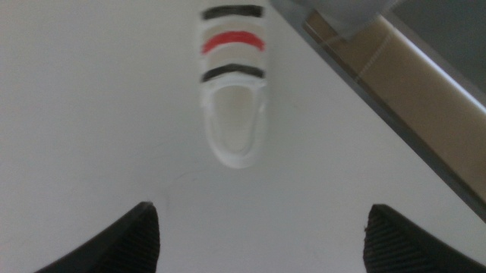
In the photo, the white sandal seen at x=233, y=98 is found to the left of the gripper.
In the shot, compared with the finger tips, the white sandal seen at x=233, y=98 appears higher.
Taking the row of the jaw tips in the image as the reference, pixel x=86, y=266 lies below it.
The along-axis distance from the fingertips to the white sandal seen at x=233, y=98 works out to 4.3in.
